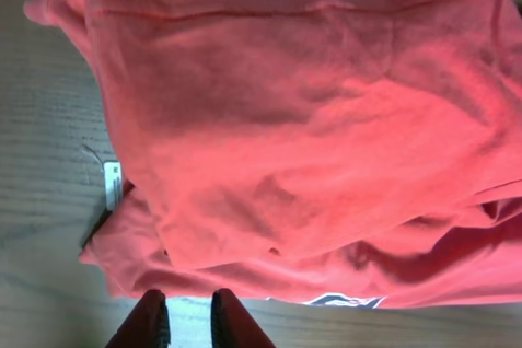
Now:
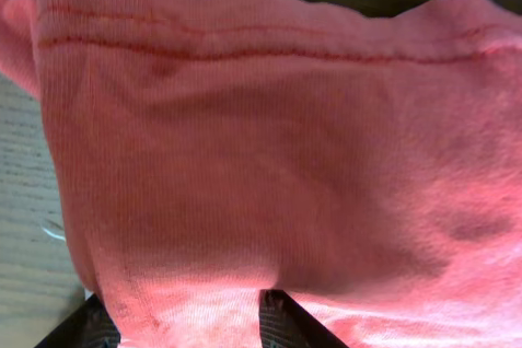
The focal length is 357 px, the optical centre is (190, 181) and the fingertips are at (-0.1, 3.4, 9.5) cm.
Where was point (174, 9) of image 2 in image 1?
out of view
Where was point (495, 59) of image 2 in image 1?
[324, 11]
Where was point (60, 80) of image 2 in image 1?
[103, 35]
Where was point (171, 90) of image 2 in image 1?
[159, 37]
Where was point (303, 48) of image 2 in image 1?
[224, 11]
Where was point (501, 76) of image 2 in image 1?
[327, 19]
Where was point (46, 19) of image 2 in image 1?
[94, 1]
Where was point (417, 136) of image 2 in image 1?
[286, 50]
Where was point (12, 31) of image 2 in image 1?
[74, 12]
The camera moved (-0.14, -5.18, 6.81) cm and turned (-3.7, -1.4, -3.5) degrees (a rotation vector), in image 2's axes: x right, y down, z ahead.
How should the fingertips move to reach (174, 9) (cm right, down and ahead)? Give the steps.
Match in image 1: out of view, so can't triangulate
Depth ~ 8.7 cm
Right of the camera = (x - centre x) * depth / focal length = (174 - 190) * 8.7 / 357 = -0.4 cm
Down from the camera = (y - centre y) * depth / focal length = (9 - 181) * 8.7 / 357 = -4.2 cm
From the fingertips = (right, down, depth) - fingertips = (-0.4, -4.2, 8.7) - (-0.1, 3.4, 9.5) = (-0.3, -7.6, -0.8) cm
Would closing now pinch that exact spot? no
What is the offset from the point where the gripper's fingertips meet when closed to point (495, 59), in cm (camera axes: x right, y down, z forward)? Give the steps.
Match in image 1: (324, 11)
Lens distortion: small
With the camera's turn undone = (324, 11) rotated by (3.7, 1.4, 3.5) degrees = (350, -11)
Disparity in x = 350 - 495 = -145 px
Pixels from centre = 350 - 190 = 160 px
Depth = (focal length * move right - pixels from centre * move ahead) / disparity = (357 * (-0.14) - 160 * 6.81) / (-145) = (-49.98 - 1089.6) / (-145) = -1139.58 / (-145) = 7.9 cm
Right of the camera = (x - centre x) * depth / focal length = (495 - 190) * 7.9 / 357 = 6.7 cm
Down from the camera = (y - centre y) * depth / focal length = (59 - 181) * 7.9 / 357 = -2.7 cm
From the fingertips = (right, down, depth) - fingertips = (6.7, -2.7, 7.9) - (-0.1, 3.4, 9.5) = (6.8, -6.1, -1.6) cm
Would closing now pinch that exact spot? no
